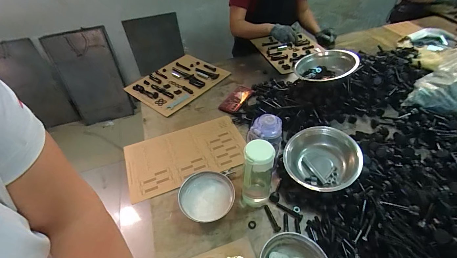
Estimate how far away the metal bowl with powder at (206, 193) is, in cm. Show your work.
Edges: (177, 197), (235, 197)
Physical span parallel to the image plane: about 15.4 cm
Span in the image = 235 - 177 = 58 px
Focal length: about 240 px
Depth = focal length * physical span / span in the image = 240 * 15.4 / 58 = 63.7 cm
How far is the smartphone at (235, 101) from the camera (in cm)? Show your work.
Edges: (246, 87), (224, 112)
Physical span parallel to the image plane: about 13.5 cm
Span in the image = sqrt((246 - 224)^2 + (112 - 87)^2) = 33 px
Depth = focal length * physical span / span in the image = 240 * 13.5 / 33 = 98.2 cm
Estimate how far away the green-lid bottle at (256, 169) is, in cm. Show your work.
Edges: (259, 139), (256, 207)
Physical span parallel to the image plane: about 16.8 cm
Span in the image = sqrt((259 - 256)^2 + (207 - 139)^2) = 68 px
Depth = focal length * physical span / span in the image = 240 * 16.8 / 68 = 59.3 cm
